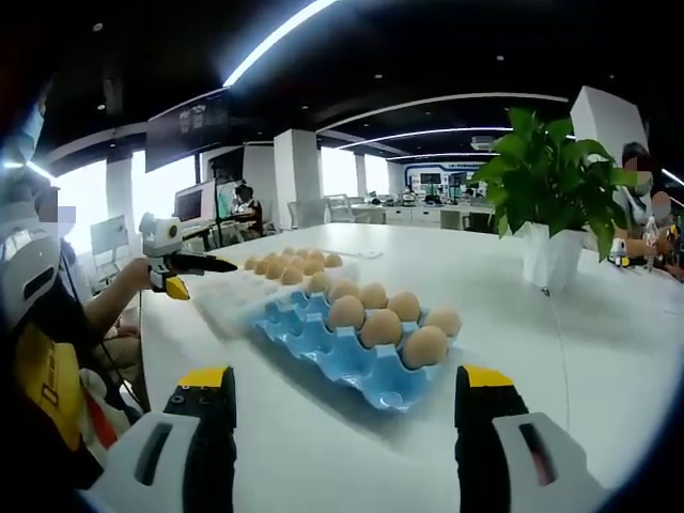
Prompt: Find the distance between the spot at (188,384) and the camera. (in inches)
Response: 2.8 in

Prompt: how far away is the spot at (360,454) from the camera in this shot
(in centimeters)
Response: 11.9 cm

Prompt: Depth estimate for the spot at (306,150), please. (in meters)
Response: 4.294 m

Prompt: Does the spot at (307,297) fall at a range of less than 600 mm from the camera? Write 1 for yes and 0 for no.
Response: 1

